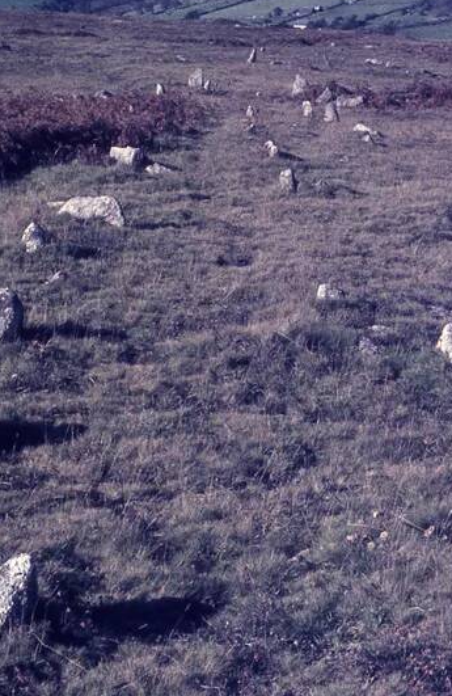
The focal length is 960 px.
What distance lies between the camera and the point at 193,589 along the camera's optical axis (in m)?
6.13

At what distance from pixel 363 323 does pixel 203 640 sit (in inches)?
206

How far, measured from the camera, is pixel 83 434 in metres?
7.85

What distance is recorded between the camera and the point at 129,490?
7.13 meters

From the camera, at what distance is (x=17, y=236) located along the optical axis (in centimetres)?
1244

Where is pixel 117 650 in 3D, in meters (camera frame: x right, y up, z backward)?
(-0.63, -1.75, -5.58)

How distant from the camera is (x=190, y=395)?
339 inches

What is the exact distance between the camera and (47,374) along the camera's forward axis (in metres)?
8.77

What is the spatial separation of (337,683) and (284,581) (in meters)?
0.94

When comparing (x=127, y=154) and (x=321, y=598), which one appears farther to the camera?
(x=127, y=154)

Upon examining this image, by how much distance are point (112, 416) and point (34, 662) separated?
2990 millimetres

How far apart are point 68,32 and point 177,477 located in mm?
36063

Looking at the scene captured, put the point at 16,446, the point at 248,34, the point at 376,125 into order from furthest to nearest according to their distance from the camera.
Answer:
the point at 248,34 → the point at 376,125 → the point at 16,446

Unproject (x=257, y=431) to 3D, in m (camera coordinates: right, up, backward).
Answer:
(0.26, -0.69, -8.03)

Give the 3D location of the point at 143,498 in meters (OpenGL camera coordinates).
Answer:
(-0.61, -1.10, -7.07)

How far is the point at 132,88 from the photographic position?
2563cm

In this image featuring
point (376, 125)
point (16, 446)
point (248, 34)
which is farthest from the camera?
point (248, 34)

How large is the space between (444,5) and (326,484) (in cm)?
5797

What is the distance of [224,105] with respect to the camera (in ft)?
76.7

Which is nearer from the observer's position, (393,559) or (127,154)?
(393,559)

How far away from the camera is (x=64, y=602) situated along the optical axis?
588 cm

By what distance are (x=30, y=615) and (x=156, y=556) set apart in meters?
1.04

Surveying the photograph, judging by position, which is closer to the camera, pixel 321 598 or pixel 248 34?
pixel 321 598
